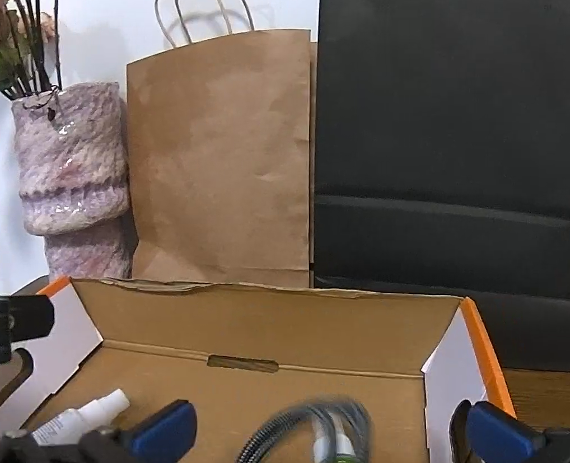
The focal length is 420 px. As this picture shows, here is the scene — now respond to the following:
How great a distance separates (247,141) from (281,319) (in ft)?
0.524

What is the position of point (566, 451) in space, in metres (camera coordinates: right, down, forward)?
(0.059, 0.044, 0.063)

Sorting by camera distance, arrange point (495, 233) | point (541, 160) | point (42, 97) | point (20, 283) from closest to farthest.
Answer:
1. point (541, 160)
2. point (495, 233)
3. point (42, 97)
4. point (20, 283)

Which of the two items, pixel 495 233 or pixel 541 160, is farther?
pixel 495 233

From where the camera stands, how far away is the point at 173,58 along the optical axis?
14.91 inches

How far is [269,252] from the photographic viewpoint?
37.0 centimetres

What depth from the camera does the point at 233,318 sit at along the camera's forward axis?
308mm

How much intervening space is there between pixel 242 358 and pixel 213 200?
0.475 feet

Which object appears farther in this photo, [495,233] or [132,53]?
[132,53]

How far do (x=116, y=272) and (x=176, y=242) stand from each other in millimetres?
91

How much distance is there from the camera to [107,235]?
43.2 cm

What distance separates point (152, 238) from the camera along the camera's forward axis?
0.433 m

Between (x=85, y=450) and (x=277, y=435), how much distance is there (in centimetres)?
18.7

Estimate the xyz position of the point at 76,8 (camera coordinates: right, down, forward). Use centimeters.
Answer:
(-27.9, -30.4, 44.3)

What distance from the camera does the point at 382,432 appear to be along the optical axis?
23.5 centimetres

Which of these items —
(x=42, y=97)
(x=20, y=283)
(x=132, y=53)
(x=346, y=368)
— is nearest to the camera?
(x=346, y=368)

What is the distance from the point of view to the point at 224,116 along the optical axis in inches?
14.33

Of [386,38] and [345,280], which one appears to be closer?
[386,38]

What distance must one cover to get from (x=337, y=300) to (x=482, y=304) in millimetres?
113

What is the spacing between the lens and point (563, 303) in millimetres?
263

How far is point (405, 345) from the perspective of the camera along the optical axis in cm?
28.0

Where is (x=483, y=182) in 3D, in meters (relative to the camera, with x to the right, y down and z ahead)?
(0.136, -0.039, 0.267)

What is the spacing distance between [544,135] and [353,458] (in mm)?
247
